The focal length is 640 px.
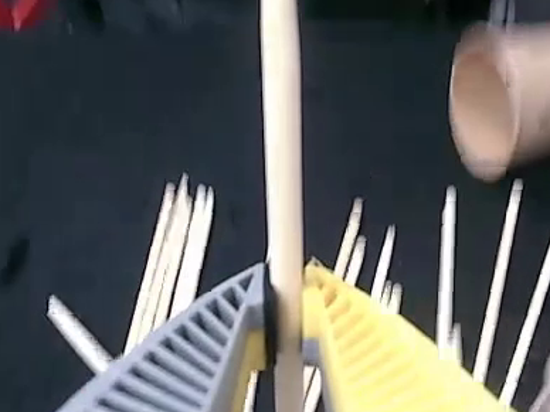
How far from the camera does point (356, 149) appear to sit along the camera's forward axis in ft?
1.43

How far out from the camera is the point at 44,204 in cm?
47.4

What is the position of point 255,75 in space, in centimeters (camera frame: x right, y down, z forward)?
(-1.5, -10.1, 49.6)

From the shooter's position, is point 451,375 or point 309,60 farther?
point 309,60

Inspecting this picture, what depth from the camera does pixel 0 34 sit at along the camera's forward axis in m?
0.61

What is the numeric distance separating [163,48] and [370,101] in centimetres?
18.5

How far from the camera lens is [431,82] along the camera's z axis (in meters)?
0.45

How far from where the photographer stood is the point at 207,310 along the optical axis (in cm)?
11.8

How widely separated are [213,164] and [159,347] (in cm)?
35.3

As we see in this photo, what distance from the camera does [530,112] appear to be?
33.6 cm

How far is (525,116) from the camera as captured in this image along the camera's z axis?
337 mm

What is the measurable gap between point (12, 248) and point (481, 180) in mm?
319

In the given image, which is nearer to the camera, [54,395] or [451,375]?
[451,375]

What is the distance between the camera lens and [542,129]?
344 mm

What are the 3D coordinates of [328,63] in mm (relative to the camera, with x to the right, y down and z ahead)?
(41, -110, 485)

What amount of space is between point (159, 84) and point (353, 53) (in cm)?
15.5
